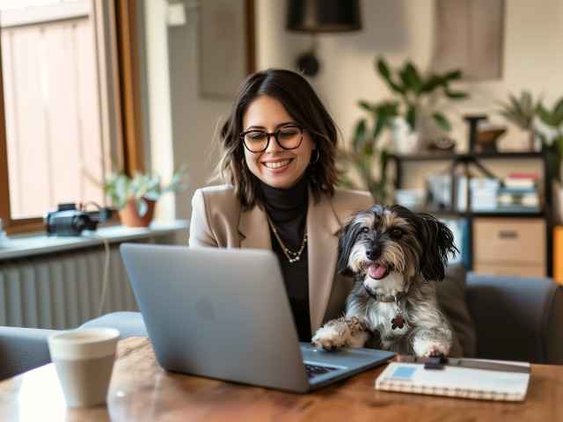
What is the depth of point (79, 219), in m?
2.990
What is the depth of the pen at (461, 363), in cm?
118.0
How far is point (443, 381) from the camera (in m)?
1.090
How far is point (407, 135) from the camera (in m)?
5.047
